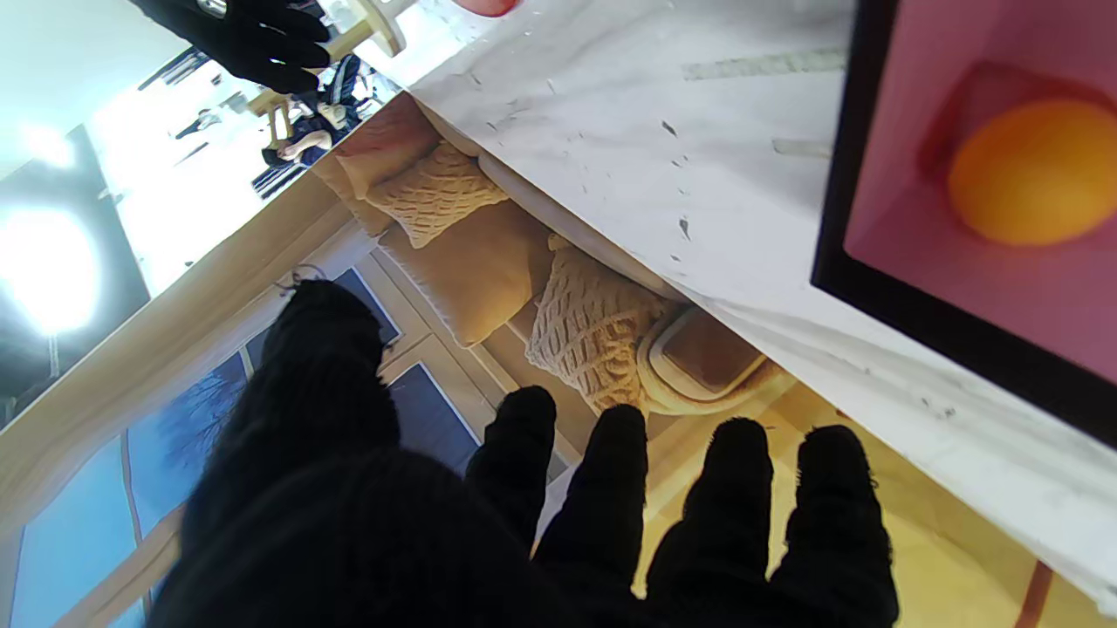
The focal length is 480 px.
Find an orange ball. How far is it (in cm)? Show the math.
Location: (1033, 171)
Endpoints: (1032, 104), (1032, 245)
Size in pixels = 245 - 104 = 141 px
True size ≈ 3.9 cm
Distance = focal length * true size / size in pixels = 480 * 3.9 / 141 = 13.3 cm
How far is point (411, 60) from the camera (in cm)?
61.3
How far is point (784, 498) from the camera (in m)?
0.430
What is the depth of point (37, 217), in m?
3.566
